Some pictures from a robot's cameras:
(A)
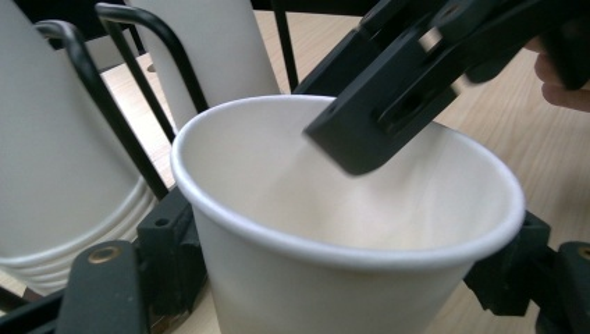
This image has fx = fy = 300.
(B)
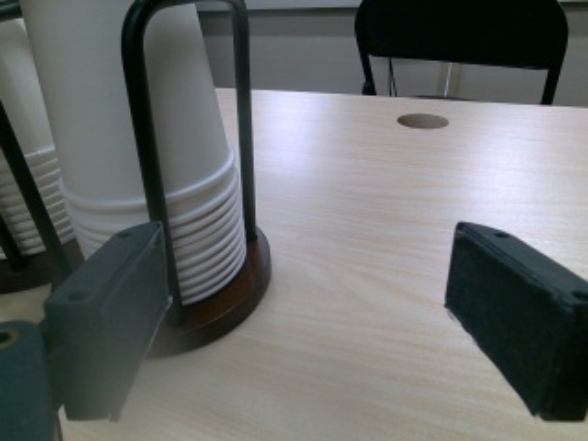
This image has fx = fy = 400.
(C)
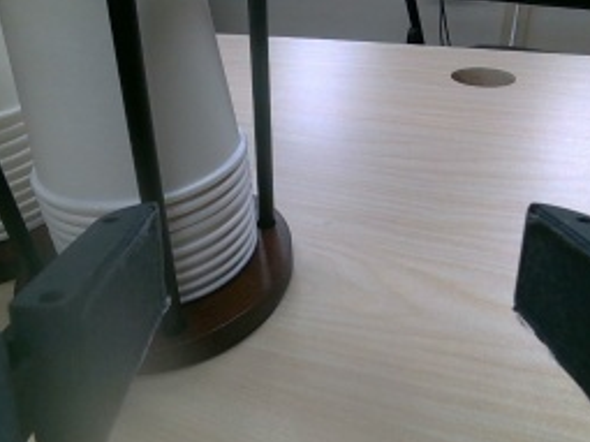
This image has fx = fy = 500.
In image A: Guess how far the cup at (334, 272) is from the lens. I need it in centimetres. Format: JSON {"estimate_cm": 4.0}
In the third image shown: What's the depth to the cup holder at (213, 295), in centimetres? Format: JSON {"estimate_cm": 18.1}
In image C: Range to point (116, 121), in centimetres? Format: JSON {"estimate_cm": 14.2}
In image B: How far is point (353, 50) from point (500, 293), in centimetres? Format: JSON {"estimate_cm": 152.8}
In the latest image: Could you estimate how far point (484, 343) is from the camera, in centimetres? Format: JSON {"estimate_cm": 17.2}
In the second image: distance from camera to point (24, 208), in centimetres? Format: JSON {"estimate_cm": 19.4}
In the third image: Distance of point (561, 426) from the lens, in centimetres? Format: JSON {"estimate_cm": 14.5}
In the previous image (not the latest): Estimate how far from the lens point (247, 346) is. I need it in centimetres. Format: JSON {"estimate_cm": 16.8}
